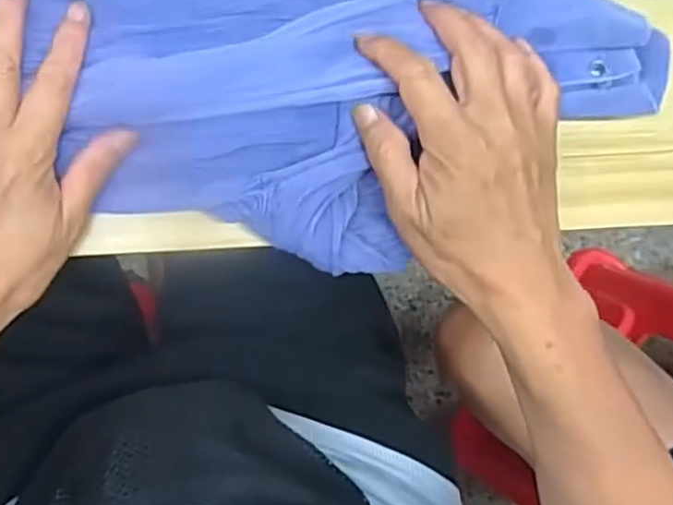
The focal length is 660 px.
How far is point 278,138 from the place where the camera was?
366mm

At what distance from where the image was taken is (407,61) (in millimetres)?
357

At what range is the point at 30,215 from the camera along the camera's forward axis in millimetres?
320

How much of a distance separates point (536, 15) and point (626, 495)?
0.858 feet

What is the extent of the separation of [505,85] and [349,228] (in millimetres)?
115

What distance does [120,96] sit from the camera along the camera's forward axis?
338 millimetres

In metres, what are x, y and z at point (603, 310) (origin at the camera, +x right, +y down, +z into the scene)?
(0.387, 0.077, 1.123)

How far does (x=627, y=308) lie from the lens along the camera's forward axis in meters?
1.09

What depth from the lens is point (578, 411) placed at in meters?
0.39

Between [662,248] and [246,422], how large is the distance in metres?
1.03

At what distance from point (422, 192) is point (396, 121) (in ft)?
0.16

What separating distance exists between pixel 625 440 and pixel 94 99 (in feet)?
1.07

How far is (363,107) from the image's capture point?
37.8 centimetres

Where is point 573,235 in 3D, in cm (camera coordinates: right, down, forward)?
(38.9, -3.9, 123.9)

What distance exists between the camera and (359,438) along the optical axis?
20.64 inches

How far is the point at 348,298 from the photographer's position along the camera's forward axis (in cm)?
55.3

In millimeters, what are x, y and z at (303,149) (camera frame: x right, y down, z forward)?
(-20, -59, 373)
